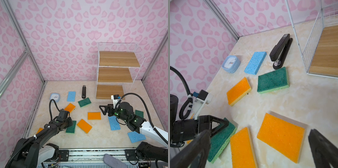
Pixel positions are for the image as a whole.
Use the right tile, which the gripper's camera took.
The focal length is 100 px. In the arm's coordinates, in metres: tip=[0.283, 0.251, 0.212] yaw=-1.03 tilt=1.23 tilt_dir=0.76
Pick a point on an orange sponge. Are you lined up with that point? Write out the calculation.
Orange sponge: pixel (281, 137)
Going straight down, the gripper lands at: (306, 154)
Gap right in the image ≈ -0.045 m
Gap up in the image ≈ 0.035 m
Image right, in the arm's axes = (cos(yaw), sin(yaw)) = (cos(-1.03), sin(-1.03)) = (0.515, -0.857)
Image up, in the arm's axes = (-sin(yaw), cos(yaw)) = (0.857, 0.515)
Move = gap right × image right + gap up × image up = -0.045 × (0.515, -0.857) + 0.035 × (0.857, 0.515) = (0.007, 0.057) m
Goal = tip + move = (0.283, 0.251) + (0.007, 0.057) = (0.290, 0.308) m
Length of the move = √(0.007² + 0.057²) = 0.057 m
Lined up (within 0.02 m)? 0.057 ≥ 0.02, so no
